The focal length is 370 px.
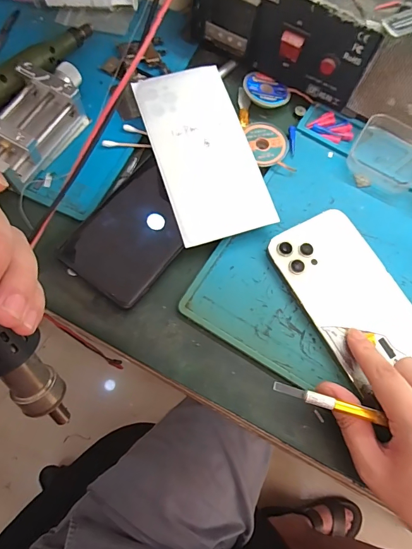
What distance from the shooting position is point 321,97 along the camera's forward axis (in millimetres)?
356

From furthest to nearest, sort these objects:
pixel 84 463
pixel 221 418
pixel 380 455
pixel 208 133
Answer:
pixel 84 463 → pixel 221 418 → pixel 208 133 → pixel 380 455

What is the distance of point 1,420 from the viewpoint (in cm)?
90.1

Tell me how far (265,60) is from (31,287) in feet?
1.012

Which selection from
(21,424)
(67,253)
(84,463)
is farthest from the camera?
(21,424)

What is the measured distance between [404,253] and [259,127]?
0.557 feet

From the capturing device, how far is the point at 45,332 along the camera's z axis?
97.5 cm

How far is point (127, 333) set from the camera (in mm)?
283

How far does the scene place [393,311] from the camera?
0.294m

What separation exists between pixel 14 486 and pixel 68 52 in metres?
0.978

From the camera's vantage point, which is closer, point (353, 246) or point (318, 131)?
point (353, 246)

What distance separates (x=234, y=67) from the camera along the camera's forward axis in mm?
375

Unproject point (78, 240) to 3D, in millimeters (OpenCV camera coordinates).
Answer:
(-102, -27, 299)

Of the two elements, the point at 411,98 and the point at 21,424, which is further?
the point at 21,424

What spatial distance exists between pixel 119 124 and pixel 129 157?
33 millimetres

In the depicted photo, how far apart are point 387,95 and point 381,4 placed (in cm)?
6.9

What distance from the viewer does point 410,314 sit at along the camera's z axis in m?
0.293

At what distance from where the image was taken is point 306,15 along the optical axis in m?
0.307

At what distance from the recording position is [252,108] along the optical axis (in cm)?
36.3

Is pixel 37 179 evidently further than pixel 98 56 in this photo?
No

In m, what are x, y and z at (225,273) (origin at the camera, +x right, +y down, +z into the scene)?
(0.016, 0.000, 0.304)

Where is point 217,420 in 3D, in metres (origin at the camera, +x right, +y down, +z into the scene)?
(0.014, 0.180, 0.444)

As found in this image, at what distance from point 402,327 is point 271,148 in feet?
0.616
